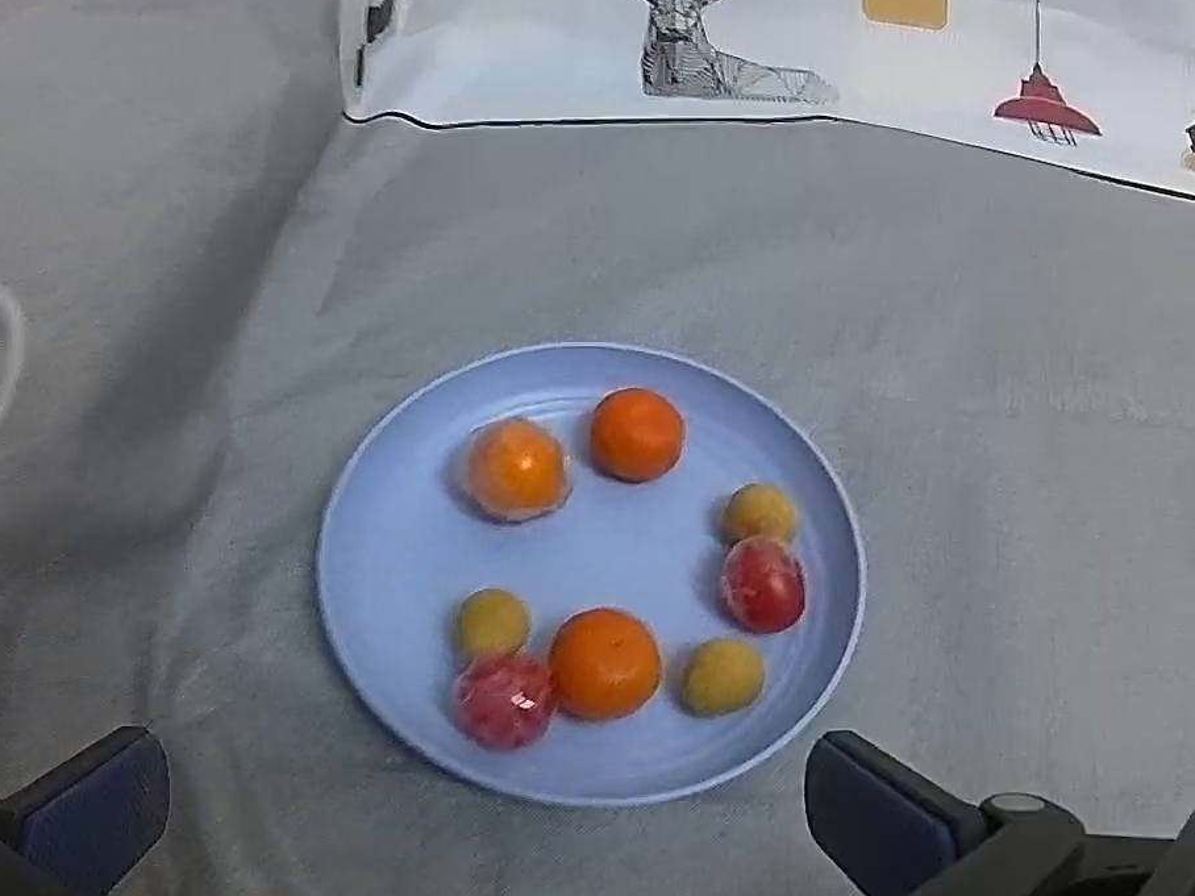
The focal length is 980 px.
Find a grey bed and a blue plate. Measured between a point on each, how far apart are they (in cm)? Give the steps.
Grey bed: pixel (1048, 441), depth ≈ 39.5 cm
Blue plate: pixel (388, 545), depth ≈ 36.9 cm
Offset across the image ≈ 29.6 cm
Depth offset = 39.5 − 36.9 = 2.6 cm
Distance = √(offset across the image² + depth offset²) = √(29.6² + 2.6²) = 29.7 cm
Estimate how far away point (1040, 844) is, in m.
0.083
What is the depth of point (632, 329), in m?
0.445
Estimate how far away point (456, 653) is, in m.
0.346
